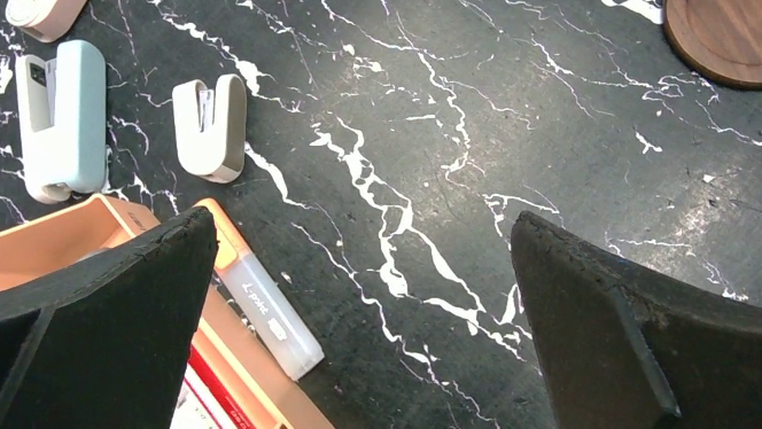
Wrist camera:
Input: Which side would I find the marker on relative to my fingers, left or right?
Output: Left.
Input: How far forward must the end effector still travel before its fingertips draw even with the marker, in cm?
Output: ~3.2 centimeters.
Input: How far does the dark brown coaster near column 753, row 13 sit to either side of the jaws, in cm?
Output: Right 21.8 centimeters.
Input: Sideways move to line up with the orange box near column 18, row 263, please. In cm, please.
Output: Left 18.5 centimeters.
Input: Teleop check — nudging the hand 29 centimeters forward, would it still be short of the dark brown coaster?
Output: No.
Input: would 9 centimeters of forward travel leave the gripper short of the orange box
Output: No.
